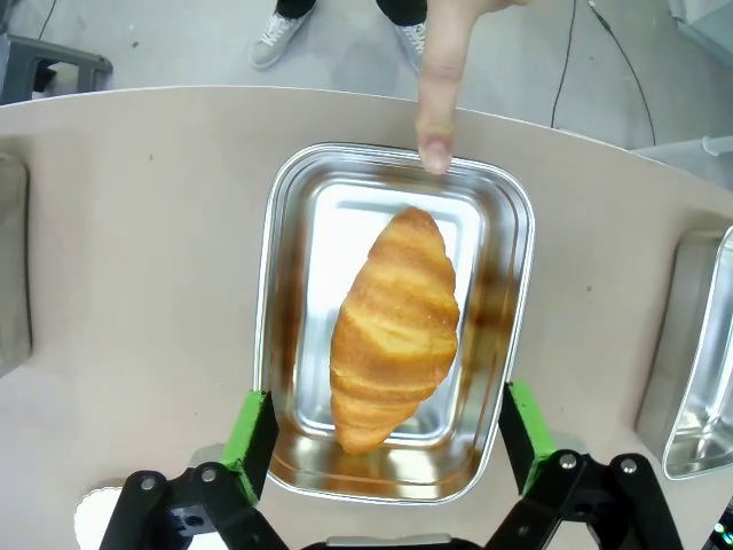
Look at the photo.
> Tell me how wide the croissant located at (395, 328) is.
66mm wide.
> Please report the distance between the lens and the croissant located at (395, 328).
Looks like 204mm.
